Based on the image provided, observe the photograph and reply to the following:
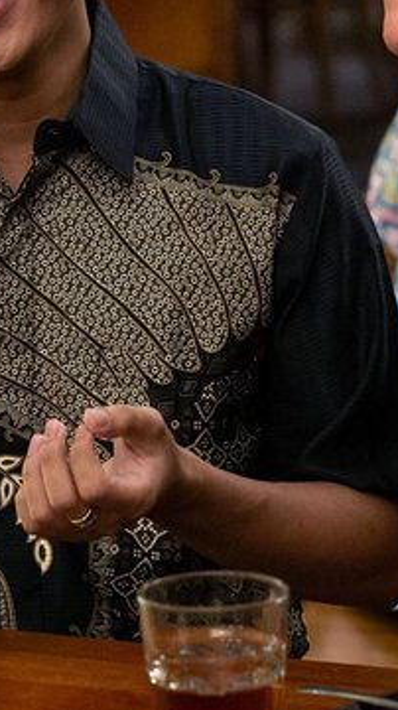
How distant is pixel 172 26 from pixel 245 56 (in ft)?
20.1

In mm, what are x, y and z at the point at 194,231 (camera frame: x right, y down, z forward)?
(-4, -108, 2176)

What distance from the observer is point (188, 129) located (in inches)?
87.5

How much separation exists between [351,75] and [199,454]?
27.5 feet

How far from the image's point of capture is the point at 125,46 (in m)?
2.24

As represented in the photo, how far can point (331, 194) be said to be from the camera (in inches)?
86.8

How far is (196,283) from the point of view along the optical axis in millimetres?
2166

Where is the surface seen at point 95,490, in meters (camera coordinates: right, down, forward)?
(-0.07, 0.09, 1.70)

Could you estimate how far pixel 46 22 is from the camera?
213 centimetres

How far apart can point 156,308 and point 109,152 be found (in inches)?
5.6

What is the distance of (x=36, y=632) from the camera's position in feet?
6.83

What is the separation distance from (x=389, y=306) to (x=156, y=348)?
221 millimetres

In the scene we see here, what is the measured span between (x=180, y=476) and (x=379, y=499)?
0.38 metres

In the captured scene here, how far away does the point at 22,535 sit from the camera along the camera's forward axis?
212 cm

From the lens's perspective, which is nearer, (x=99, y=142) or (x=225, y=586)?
(x=225, y=586)

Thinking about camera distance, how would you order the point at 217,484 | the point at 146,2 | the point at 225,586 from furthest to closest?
1. the point at 146,2
2. the point at 217,484
3. the point at 225,586

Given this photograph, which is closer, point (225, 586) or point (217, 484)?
point (225, 586)

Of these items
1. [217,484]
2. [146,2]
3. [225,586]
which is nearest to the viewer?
[225,586]

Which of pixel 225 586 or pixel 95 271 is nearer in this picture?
pixel 225 586

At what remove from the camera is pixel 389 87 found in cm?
976

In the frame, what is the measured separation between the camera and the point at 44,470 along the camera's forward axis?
171cm

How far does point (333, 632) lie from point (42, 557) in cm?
110

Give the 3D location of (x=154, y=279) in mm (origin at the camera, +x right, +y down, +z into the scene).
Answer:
(-39, -66, 2169)
